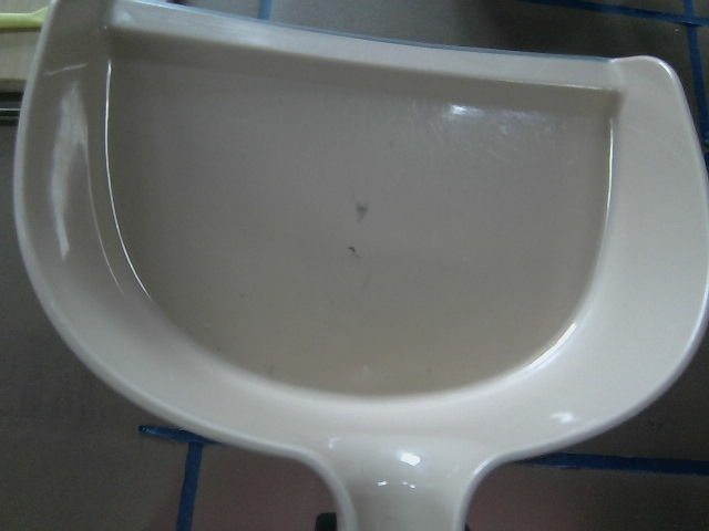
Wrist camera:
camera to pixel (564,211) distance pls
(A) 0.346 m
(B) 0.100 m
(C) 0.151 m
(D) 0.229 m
D
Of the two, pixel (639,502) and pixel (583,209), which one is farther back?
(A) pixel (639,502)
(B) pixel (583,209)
A
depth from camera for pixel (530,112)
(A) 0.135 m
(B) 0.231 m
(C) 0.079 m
B
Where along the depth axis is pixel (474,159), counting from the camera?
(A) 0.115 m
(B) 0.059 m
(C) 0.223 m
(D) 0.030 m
C
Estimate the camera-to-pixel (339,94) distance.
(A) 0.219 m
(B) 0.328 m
A
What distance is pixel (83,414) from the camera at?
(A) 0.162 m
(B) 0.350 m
B
